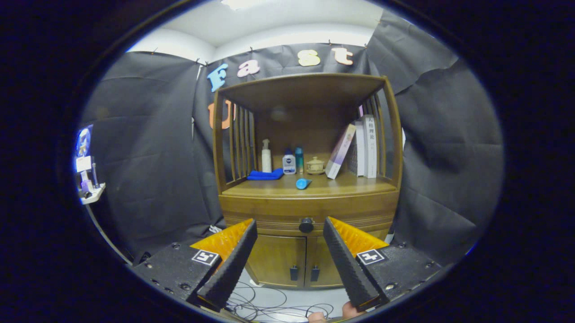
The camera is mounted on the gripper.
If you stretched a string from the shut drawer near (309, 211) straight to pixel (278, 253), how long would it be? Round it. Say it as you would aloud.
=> Twenty-two centimetres
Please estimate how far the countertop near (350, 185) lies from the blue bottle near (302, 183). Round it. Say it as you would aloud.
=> Sixteen centimetres
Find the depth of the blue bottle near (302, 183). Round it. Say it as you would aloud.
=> Forty-two centimetres
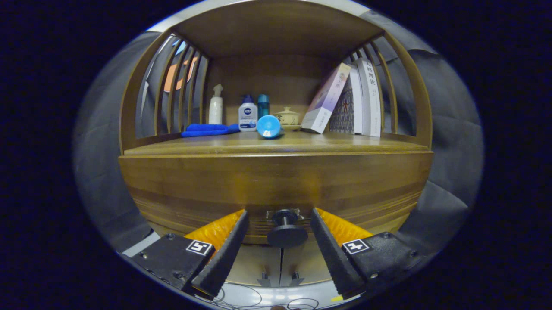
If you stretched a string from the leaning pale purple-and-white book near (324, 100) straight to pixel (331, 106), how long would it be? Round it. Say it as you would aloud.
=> Two centimetres
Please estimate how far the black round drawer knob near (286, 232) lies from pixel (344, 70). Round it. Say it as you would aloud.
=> Forty centimetres
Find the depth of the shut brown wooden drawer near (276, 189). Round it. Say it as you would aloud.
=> Thirteen centimetres
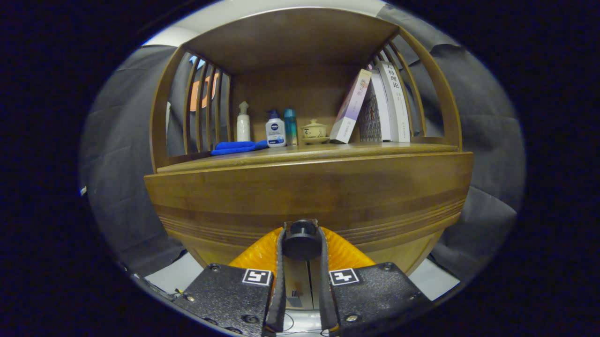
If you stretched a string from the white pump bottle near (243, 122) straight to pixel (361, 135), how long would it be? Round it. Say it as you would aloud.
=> Forty centimetres
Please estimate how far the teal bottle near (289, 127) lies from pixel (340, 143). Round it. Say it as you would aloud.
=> Twenty centimetres
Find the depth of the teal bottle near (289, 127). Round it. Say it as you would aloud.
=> Forty-seven centimetres
